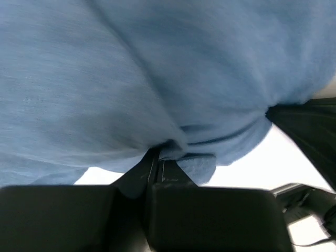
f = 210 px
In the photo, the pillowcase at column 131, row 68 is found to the left of the gripper.
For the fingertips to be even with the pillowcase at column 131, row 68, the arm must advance 19 millimetres.
